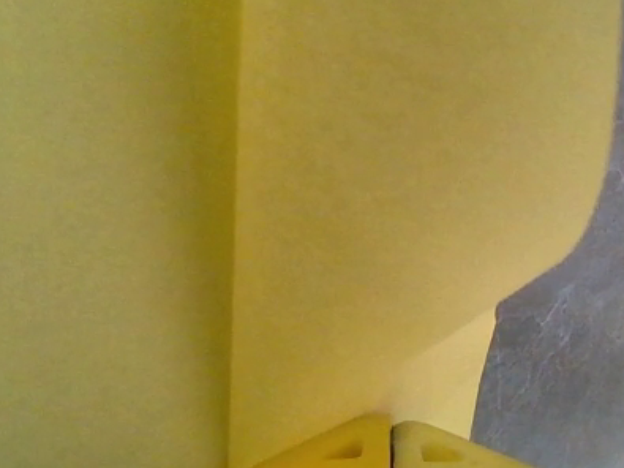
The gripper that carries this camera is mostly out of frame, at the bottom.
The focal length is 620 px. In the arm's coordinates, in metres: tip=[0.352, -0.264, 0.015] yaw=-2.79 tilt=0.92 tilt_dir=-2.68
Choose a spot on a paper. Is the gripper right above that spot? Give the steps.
Paper: pixel (373, 79)
Where the gripper would land: (379, 439)
Offset right in the image ≈ 0.001 m
Offset up in the image ≈ 0.055 m
Image right, in the arm's axes = (cos(yaw), sin(yaw)) = (cos(-2.79), sin(-2.79)) = (-0.939, -0.344)
Image up, in the arm's axes = (-sin(yaw), cos(yaw)) = (0.344, -0.939)
Move = offset right · image right + offset up · image up = 0.001 · (-0.939, -0.344) + 0.055 · (0.344, -0.939) = (0.018, -0.052) m
Goal = tip + move = (0.352, -0.264) + (0.018, -0.052) = (0.370, -0.316) m
Length of the move = √(0.018² + (-0.052)²) = 0.055 m
Lined up (within 0.02 m)? 0.055 ≥ 0.02, so no
